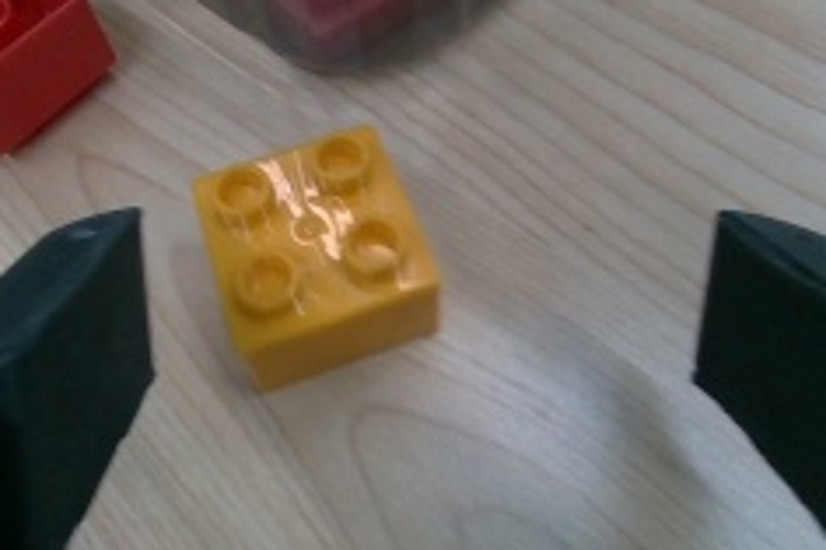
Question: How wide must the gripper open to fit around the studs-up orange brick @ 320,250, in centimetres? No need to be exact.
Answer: 3

